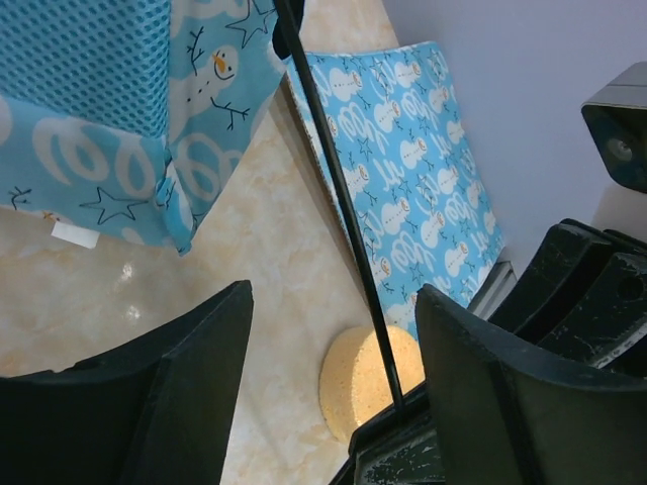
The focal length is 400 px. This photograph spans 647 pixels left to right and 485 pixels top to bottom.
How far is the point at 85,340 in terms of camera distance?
22.4cm

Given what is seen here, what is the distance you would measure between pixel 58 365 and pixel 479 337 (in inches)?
8.83

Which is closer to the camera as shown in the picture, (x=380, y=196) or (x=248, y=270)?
(x=248, y=270)

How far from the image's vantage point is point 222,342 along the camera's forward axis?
11.3cm

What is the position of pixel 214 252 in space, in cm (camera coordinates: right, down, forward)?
(-8.4, 0.7, 29.0)

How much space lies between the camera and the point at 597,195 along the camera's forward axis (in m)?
0.524

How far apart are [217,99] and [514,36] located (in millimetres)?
488

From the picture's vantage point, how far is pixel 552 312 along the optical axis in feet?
0.465

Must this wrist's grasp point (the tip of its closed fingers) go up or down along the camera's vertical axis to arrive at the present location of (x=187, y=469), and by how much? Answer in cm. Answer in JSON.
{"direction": "down", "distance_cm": 3.1}

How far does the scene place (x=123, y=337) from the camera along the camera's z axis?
0.782 ft

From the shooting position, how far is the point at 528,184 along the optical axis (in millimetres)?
574

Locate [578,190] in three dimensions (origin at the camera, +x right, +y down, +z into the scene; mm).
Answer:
(343, -72, 536)

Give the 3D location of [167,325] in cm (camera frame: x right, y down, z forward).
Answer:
(-4.1, 2.1, 10.0)

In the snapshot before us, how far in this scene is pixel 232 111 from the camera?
0.180 meters

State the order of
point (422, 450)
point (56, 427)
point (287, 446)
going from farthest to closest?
point (287, 446)
point (422, 450)
point (56, 427)

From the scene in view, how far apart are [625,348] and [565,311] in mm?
27

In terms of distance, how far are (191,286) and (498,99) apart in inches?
19.40

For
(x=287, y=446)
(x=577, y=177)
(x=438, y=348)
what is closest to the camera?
(x=438, y=348)

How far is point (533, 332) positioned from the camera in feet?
0.471

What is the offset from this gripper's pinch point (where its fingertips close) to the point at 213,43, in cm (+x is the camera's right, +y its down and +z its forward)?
(-4.6, -9.7, 0.4)

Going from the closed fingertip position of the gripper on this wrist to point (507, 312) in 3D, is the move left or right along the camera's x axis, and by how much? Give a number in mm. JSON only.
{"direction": "right", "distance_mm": 69}

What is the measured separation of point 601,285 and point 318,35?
0.385m

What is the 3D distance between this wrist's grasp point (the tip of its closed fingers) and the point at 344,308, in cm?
22.4

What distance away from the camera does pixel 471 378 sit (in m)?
0.087

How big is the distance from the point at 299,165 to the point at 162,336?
28.7 centimetres

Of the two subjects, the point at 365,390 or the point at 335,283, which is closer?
the point at 365,390
